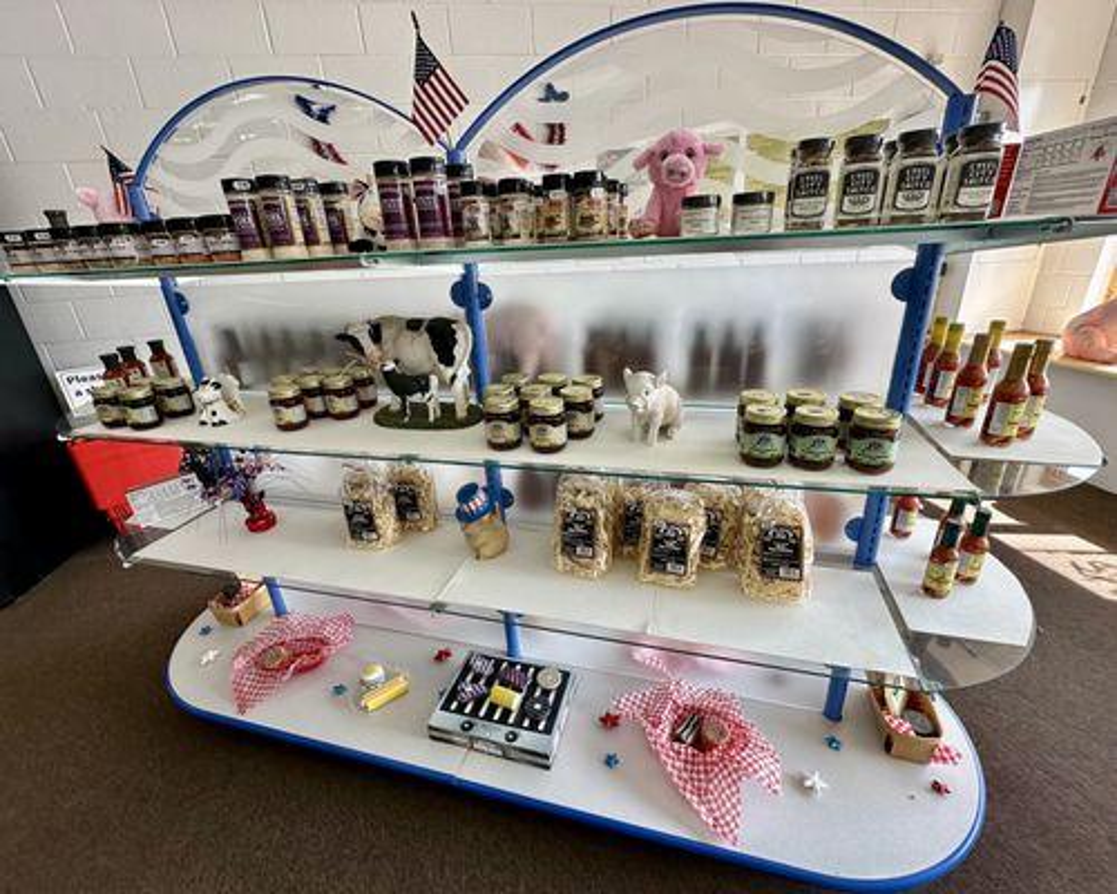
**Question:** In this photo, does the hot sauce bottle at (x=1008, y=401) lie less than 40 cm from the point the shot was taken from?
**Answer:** Nope

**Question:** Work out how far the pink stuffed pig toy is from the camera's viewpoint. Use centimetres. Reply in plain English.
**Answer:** Looks like 87.3 cm.

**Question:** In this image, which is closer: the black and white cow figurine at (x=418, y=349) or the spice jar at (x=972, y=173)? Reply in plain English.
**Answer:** The spice jar is closest.

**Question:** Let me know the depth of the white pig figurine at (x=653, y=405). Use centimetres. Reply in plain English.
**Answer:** Close to 96.9 cm.

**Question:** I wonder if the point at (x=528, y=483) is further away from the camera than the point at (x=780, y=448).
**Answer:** Yep

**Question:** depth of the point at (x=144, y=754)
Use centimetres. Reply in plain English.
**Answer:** I'd say 138.8 cm.

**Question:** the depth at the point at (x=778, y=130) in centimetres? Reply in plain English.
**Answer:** Depth: 122.1 cm.

